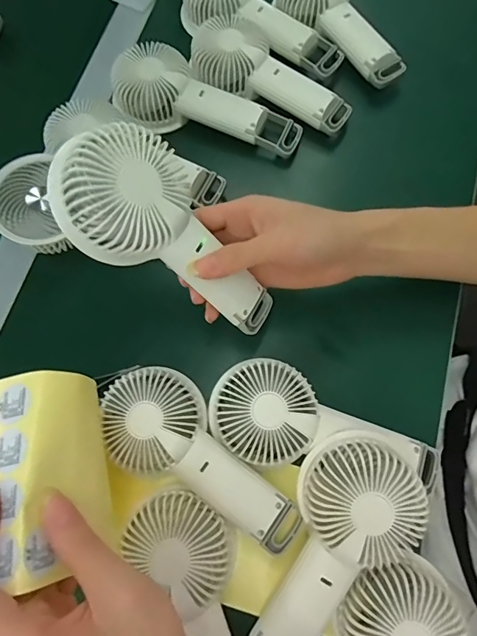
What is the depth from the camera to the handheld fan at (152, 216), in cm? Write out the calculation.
Edges: (107, 124), (248, 334)
Real size across the view ≈ 18.0 cm
Size in pixels = √((248 - 107)² + (334 - 124)²) = 253 px
Focal length ≈ 410 px
Depth = focal length × real size / size in pixels = 410 × 18.0 / 253 = 29.2 cm
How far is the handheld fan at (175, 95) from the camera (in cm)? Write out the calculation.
Edges: (113, 64), (292, 154)
Real size across the view ≈ 20.5 cm
Size in pixels = √((292 - 113)² + (154 - 64)²) = 200 px
Depth = focal length × real size / size in pixels = 410 × 20.5 / 200 = 42.0 cm
